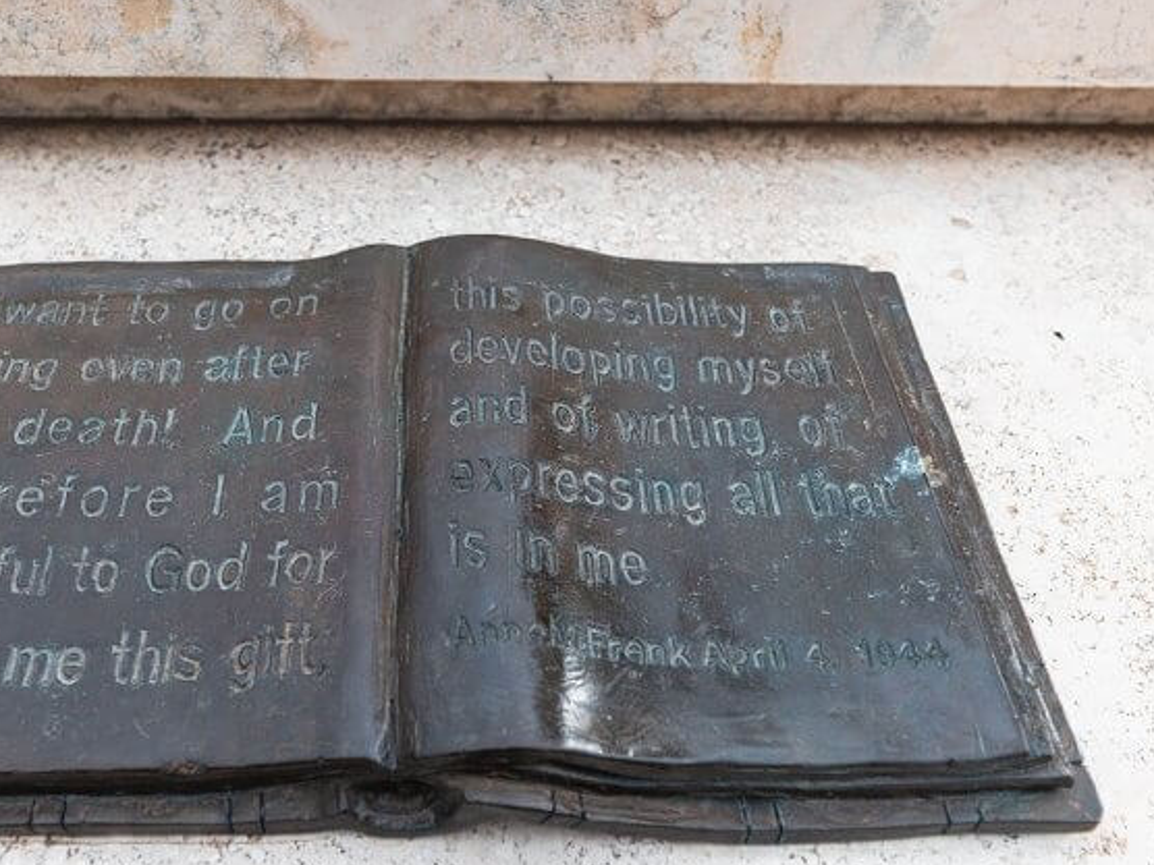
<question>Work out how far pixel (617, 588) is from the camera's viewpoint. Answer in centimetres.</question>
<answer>40.3cm</answer>
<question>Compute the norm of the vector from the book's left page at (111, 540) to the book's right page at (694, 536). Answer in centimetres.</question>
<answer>17.9cm</answer>
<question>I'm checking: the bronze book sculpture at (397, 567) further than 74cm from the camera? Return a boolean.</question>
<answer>False</answer>
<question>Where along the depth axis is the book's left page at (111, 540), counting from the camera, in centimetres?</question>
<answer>41.7cm</answer>
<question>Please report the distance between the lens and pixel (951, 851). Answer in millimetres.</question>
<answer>388mm</answer>
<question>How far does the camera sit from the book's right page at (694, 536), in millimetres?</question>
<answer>417mm</answer>
